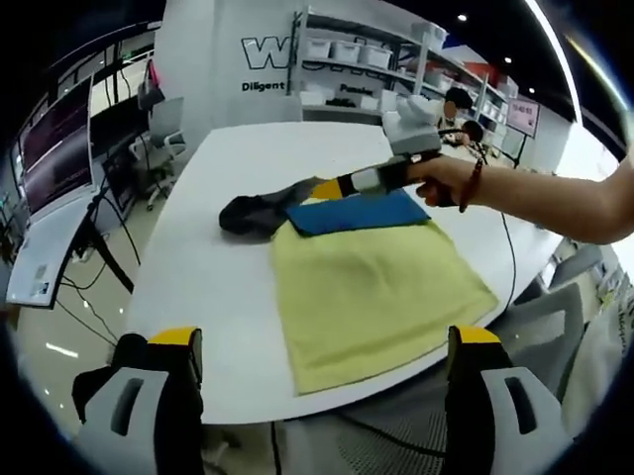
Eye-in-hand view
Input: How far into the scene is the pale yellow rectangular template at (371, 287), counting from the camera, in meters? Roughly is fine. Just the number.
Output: 0.30
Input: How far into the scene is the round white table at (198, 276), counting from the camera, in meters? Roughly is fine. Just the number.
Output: 0.28
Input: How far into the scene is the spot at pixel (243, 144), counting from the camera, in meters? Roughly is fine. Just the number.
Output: 0.71
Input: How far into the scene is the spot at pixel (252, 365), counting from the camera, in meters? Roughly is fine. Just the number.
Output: 0.20
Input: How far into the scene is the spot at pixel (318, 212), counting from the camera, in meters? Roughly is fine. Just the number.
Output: 0.41
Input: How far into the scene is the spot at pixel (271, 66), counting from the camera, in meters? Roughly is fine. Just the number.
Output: 1.91
